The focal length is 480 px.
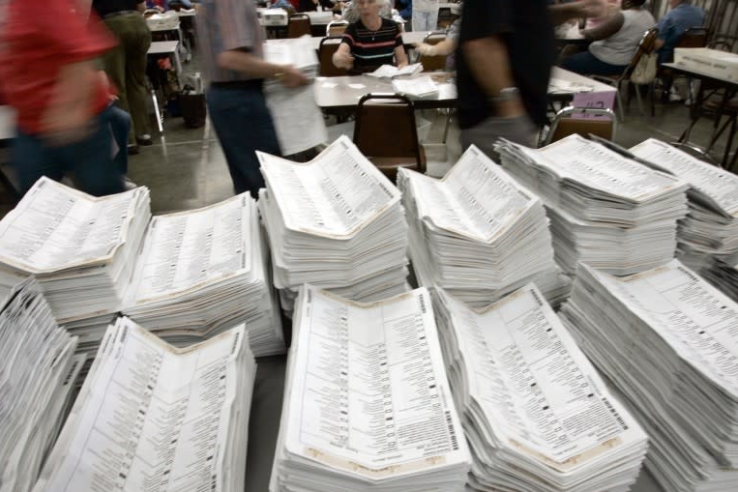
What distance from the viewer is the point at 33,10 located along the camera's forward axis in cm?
131

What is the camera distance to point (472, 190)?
3.68 feet

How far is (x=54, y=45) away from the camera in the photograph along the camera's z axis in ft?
4.50

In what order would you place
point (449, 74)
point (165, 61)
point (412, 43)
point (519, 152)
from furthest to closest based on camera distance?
point (165, 61) > point (412, 43) > point (449, 74) > point (519, 152)

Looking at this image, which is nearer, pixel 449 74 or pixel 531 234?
pixel 531 234

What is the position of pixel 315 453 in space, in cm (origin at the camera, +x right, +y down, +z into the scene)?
(-7, 26, 59)

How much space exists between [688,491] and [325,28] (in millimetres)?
7003

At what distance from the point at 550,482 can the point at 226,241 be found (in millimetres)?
764

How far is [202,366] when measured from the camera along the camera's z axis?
0.84m

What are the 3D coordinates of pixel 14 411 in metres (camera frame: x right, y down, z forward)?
(-0.52, 0.24, 0.69)

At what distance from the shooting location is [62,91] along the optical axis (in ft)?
4.56

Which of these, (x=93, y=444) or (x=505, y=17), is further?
(x=505, y=17)

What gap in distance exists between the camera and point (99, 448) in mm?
685

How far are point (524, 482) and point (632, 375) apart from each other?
322 mm

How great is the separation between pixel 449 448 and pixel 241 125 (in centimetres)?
176

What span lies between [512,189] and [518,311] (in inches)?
10.0

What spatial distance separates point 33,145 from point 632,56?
5.48m

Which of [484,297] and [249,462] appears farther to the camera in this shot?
[484,297]

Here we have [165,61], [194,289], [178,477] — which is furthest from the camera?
[165,61]

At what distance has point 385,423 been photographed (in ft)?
2.20

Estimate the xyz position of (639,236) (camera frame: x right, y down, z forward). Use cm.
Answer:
(55, -2, 99)

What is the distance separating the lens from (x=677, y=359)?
0.74 meters

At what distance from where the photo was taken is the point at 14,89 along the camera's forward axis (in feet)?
4.75
